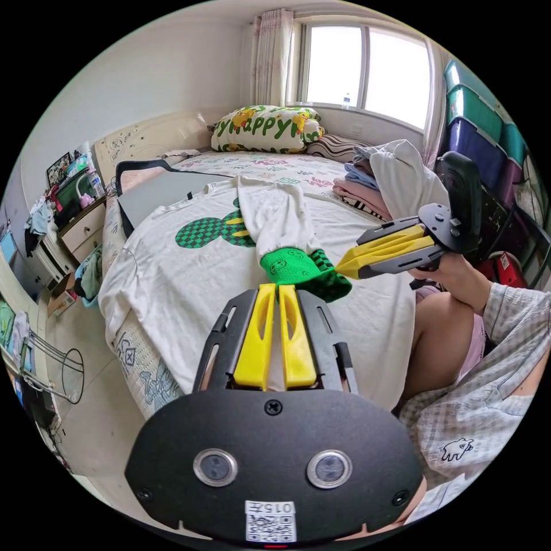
In camera coordinates, the surface at (149, 236) has a depth of 0.31 m.
Measured from the camera, the surface at (173, 326) is 0.19 m away.
The camera sees the surface at (251, 354) at a depth of 0.07 m.
Looking through the camera, the surface at (217, 157) is about 1.02 m away.
Between the surface at (215, 198) and the surface at (150, 331), the one that lies farther from the camera is the surface at (215, 198).
The actual distance between the surface at (251, 354) and the surface at (173, 326) is close to 0.18 m.
